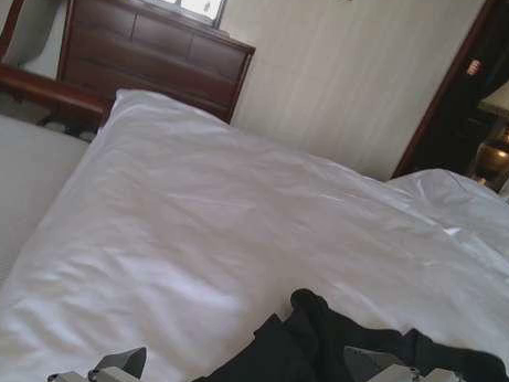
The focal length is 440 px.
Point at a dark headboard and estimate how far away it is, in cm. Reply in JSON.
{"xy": [124, 43], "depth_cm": 266.8}
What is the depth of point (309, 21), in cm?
311.8
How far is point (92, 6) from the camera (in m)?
2.560
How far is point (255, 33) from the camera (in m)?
3.127
